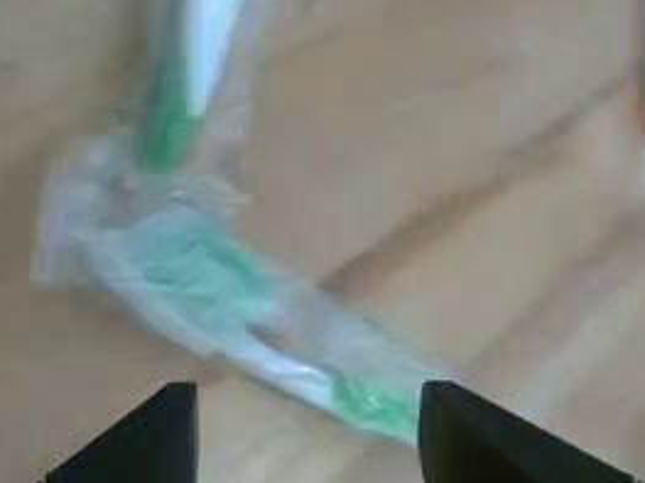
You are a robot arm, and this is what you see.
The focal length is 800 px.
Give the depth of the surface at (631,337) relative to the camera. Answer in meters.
I'd say 0.286 m.
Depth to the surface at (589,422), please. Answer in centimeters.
Looks like 27.5 cm.
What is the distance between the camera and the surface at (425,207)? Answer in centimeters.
Its depth is about 18.0 cm.
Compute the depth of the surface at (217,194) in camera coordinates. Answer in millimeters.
Looks like 135 mm.
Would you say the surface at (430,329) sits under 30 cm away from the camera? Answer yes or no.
yes
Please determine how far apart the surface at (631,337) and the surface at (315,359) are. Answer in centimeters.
The distance is about 16.5 cm.
